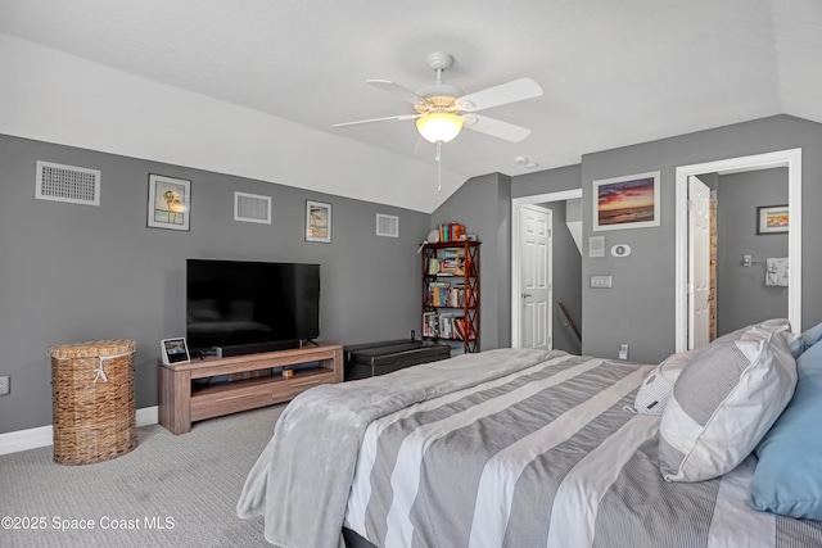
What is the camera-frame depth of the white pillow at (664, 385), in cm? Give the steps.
Opposite edges: (678, 353), (642, 414)
Actual size parallel to the image plane ≈ 27.5 cm
Size in pixels = √((678 - 642)² + (414 - 353)²) = 71 px
Focal length ≈ 430 px
Distance from the camera = focal length · actual size / size in pixels = 430 · 27.5 / 71 = 166.5 cm
